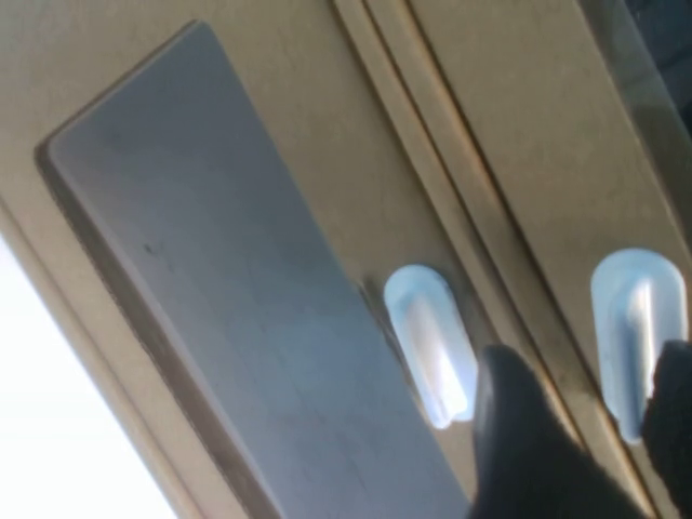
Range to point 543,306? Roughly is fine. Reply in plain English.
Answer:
Depth: 13 centimeters.
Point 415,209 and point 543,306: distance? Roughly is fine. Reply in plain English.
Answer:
My estimate is 3 centimeters.
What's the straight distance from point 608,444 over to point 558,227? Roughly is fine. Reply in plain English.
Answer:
Around 5 centimeters.
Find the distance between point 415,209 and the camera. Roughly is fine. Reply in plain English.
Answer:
Somewhere near 13 centimeters.
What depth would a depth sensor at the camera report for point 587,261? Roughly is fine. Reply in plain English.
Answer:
Roughly 12 centimeters from the viewpoint.
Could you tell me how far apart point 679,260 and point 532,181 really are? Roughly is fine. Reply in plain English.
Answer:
About 3 centimeters, straight-line.
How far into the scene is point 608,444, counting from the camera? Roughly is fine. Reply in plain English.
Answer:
13 centimeters or so.
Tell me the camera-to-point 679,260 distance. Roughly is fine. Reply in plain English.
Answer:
About 12 centimeters.
